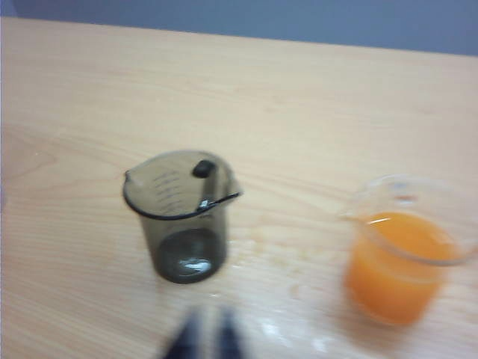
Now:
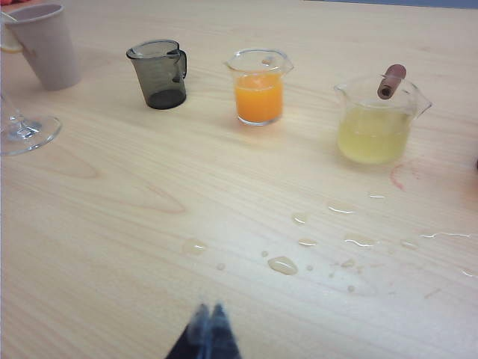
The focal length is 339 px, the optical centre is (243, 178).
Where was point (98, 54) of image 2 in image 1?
[30, 141]
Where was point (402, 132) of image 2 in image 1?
out of view
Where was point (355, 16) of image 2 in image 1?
[390, 68]
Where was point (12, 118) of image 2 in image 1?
out of view
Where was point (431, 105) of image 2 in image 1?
out of view
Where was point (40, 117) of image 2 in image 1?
out of view
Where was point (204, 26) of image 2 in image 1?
[190, 83]
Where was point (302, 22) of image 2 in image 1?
[327, 78]
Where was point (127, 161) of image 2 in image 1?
out of view
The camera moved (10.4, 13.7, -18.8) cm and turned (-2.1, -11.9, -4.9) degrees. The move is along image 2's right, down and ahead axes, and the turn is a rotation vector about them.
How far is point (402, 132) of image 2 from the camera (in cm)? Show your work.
In image 1: out of view, so can't triangulate
Estimated depth ≈ 28.5 cm
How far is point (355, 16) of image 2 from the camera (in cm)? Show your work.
In image 1: (390, 68)
Lens distortion: small
With the camera's turn undone = (390, 68) rotated by (2.1, 11.9, 4.9) degrees = (497, 57)
Parallax in x = 497 - 355 = 142 px
Pixels from centre = 497 - 243 = 254 px
Depth = (focal length · move right - pixels from centre · move ahead) / parallax = (339 · 10.4 - 254 · (-18.8)) / 142 = (3525.6 - (-4775.2)) / 142 = 8300.8 / 142 = 58.5 cm
